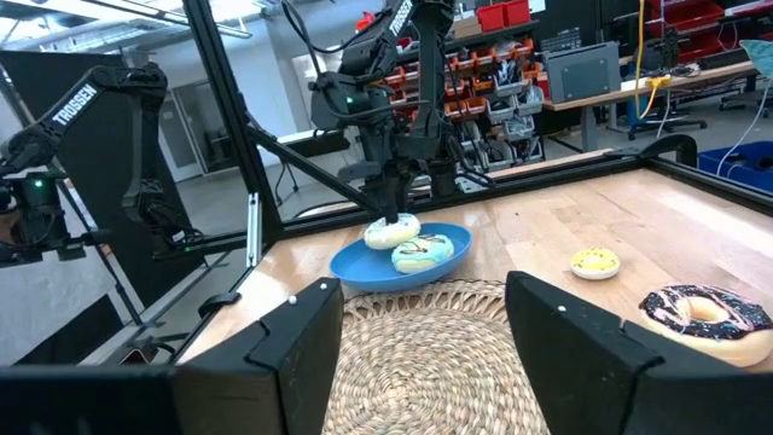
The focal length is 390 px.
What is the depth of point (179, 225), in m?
0.797
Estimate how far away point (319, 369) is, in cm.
7.9
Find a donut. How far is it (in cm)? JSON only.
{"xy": [425, 251], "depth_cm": 48.7}
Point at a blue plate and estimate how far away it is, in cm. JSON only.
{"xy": [360, 265], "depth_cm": 54.8}
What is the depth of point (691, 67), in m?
2.106
